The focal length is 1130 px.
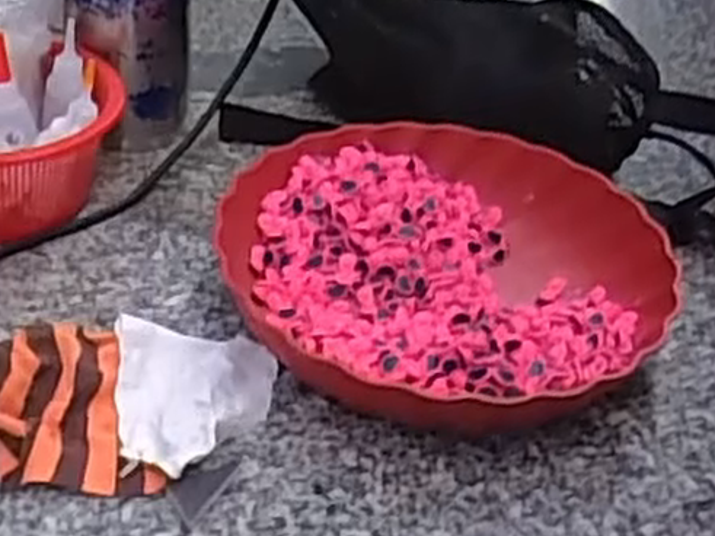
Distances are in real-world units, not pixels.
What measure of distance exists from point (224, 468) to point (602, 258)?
26.6 cm

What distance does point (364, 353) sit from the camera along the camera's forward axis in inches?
22.30

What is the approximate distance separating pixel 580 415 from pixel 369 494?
127mm

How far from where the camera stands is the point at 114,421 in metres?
0.54

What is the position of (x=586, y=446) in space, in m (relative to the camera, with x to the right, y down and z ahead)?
(0.113, 0.088, 0.564)

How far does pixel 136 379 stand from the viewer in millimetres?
558

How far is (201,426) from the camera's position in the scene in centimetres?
51.8

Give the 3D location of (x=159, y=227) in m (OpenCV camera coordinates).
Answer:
(-0.118, -0.024, 0.674)

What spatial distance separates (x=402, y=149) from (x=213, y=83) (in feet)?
0.64

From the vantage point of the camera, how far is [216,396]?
542 mm

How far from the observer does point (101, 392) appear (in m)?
0.55

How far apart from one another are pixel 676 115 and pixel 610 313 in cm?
19.6

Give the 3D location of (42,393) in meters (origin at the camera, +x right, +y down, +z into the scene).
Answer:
(-0.152, 0.061, 0.549)

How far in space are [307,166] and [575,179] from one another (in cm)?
16.1

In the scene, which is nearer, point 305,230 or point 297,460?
point 297,460

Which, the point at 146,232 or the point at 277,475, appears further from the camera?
the point at 146,232

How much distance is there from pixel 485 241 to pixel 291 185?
0.12 meters

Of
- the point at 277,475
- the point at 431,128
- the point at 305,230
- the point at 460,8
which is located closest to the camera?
the point at 277,475

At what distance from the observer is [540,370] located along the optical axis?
546mm

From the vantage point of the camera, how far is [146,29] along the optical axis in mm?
701

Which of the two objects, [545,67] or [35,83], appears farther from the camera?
[545,67]

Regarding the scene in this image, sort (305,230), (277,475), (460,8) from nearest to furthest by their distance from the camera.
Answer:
(277,475) < (305,230) < (460,8)

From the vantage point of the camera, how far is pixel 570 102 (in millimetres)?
775
